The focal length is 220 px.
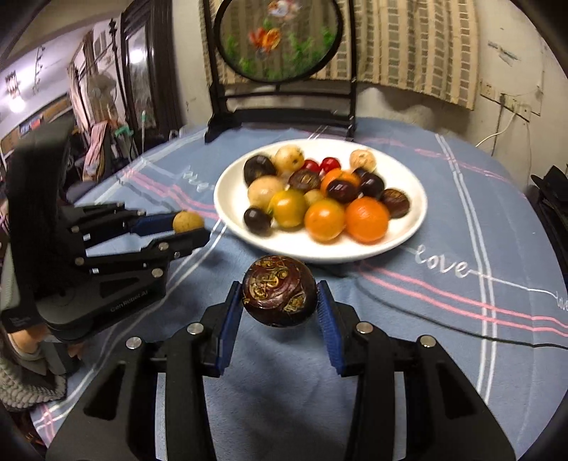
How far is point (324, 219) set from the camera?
19.3 centimetres

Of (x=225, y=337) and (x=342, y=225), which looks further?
(x=342, y=225)

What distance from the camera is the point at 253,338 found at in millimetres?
153

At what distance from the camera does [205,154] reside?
1.343ft

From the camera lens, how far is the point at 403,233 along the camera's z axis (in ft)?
0.61

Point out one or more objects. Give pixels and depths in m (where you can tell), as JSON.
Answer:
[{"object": "dark brown-purple fruit", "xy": [280, 296], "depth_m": 0.104}, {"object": "plate", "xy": [409, 234], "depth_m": 0.171}, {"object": "thin black cable", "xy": [438, 322]}]

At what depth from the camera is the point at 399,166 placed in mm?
269

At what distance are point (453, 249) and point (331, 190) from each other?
0.15 m

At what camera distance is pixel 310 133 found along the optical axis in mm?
470

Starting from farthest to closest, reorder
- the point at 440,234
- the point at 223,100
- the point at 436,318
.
the point at 223,100 > the point at 440,234 > the point at 436,318

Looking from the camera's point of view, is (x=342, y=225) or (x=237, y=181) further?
(x=237, y=181)

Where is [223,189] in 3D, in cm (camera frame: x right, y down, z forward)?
(-7.2, -5.2, 25.8)

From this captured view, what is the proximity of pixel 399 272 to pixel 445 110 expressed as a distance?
3.337 ft

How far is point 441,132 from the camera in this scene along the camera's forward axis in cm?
76.0

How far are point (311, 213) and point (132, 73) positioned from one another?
1957mm

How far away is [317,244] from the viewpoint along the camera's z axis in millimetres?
211

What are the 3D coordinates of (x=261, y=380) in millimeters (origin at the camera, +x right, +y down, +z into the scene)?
(-14, 104, 126)

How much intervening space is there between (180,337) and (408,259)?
206 mm
